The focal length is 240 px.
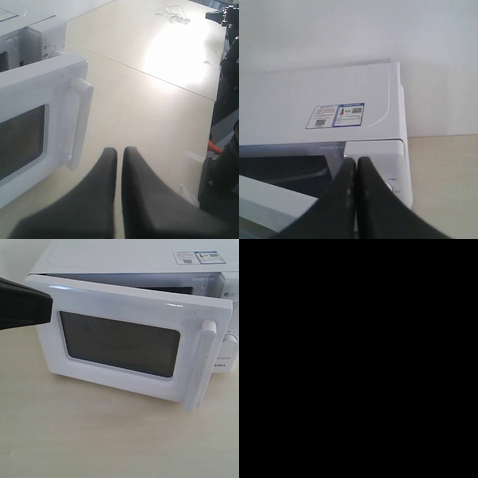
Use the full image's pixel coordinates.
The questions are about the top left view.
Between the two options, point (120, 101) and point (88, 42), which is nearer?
point (120, 101)

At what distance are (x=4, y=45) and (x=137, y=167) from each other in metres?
0.36

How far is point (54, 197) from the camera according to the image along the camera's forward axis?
47.0 cm

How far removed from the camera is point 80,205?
67mm

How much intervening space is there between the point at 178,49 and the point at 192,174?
0.70 m

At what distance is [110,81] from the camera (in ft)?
2.62

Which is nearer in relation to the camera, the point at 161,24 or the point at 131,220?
the point at 131,220

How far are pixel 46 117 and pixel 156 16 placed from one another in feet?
4.00

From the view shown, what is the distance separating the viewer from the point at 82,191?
0.251ft

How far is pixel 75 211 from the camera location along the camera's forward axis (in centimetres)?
6.3

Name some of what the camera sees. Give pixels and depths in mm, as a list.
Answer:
- handle (83,114): 384 mm

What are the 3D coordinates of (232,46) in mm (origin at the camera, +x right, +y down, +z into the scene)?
(476, -308, 1024)

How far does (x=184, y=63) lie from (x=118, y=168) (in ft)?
3.24

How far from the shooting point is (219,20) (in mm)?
1001

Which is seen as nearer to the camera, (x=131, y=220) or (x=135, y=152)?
(x=131, y=220)

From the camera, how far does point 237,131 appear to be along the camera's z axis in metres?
0.49

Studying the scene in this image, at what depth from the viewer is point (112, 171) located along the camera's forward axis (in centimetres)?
9.3

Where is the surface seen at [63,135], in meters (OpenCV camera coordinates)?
(-0.099, 0.027, 0.434)
